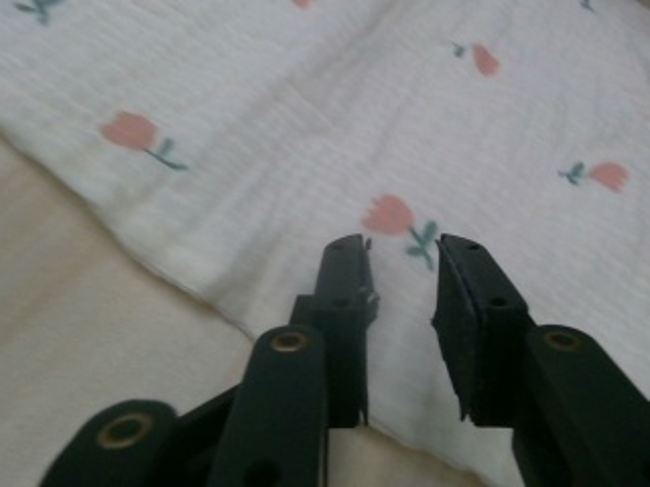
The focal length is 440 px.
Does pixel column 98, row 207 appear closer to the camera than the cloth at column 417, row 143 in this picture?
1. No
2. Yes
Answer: 2
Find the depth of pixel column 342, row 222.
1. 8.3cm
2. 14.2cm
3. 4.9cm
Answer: 2
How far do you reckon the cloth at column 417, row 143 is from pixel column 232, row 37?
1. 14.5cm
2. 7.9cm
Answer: 2
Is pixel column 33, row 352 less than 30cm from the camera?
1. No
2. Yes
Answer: 2
